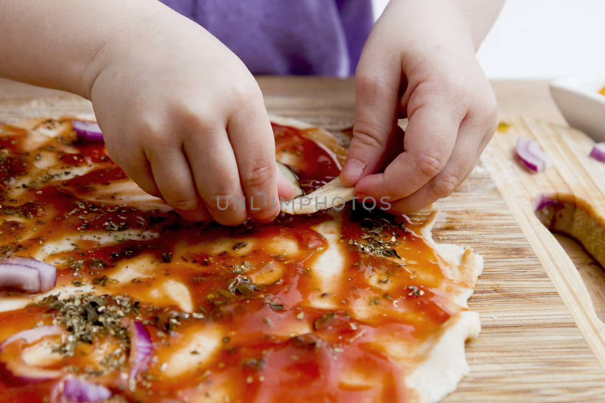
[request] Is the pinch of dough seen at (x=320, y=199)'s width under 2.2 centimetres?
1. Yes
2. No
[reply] 1.
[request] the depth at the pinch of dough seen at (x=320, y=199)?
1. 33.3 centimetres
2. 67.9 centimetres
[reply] 1.
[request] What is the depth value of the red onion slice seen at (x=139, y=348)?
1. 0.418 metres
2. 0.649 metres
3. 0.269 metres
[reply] 3.
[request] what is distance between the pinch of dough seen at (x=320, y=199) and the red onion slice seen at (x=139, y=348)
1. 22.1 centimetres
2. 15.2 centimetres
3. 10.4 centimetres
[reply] 3.
